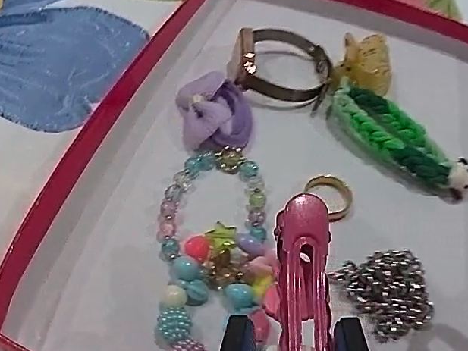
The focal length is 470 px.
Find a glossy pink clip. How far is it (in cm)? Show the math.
Pixel: (303, 298)
Opposite edges: (277, 294), (328, 293)
Apparent size = √((328 − 277)² + (294 − 293)²) = 51 px
Real size ≈ 1.4 cm
Depth = focal length × real size ÷ apparent size = 470 × 1.4 ÷ 51 = 12.9 cm
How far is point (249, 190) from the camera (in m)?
0.213
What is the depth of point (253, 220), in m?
0.205
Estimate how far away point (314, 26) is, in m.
0.301
